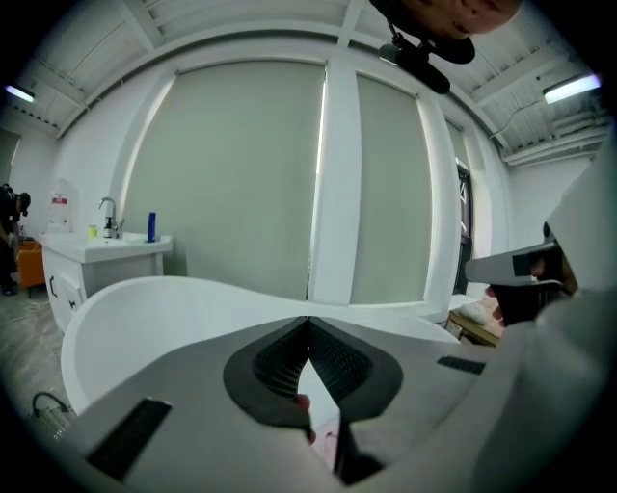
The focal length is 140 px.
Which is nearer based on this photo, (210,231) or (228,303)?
(228,303)

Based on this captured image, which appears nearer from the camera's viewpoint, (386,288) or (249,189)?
(249,189)

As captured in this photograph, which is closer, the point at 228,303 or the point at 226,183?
the point at 228,303

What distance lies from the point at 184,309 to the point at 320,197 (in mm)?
858

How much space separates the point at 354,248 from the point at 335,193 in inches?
12.37

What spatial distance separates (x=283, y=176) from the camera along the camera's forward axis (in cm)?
84.3

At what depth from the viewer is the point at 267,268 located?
85.3 centimetres

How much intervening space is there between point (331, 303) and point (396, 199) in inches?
33.62

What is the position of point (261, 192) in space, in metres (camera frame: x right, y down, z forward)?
(-0.274, -0.324, 0.830)

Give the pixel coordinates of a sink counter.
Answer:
(107, 246)

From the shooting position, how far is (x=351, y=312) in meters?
0.723

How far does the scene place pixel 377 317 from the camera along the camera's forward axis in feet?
2.456

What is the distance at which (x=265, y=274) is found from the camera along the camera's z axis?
0.853 meters

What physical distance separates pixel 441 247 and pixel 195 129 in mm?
2068

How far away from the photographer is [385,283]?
955 millimetres

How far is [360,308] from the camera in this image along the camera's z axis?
74.9cm

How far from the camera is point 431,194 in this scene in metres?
0.973

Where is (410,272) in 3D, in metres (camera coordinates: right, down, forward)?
(0.798, 0.214, 0.976)
